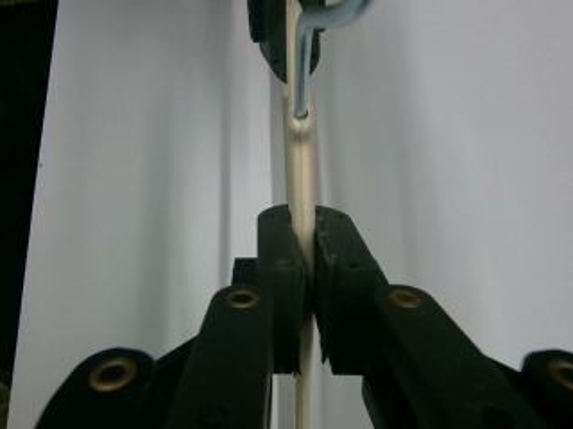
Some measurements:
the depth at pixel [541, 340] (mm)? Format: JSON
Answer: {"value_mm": 221}
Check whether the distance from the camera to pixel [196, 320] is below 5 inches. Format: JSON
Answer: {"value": false}
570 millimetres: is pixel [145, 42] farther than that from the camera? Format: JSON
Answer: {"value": false}
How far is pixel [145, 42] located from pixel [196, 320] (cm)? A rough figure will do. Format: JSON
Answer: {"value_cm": 17}
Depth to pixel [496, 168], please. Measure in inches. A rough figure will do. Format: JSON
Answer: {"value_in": 10}
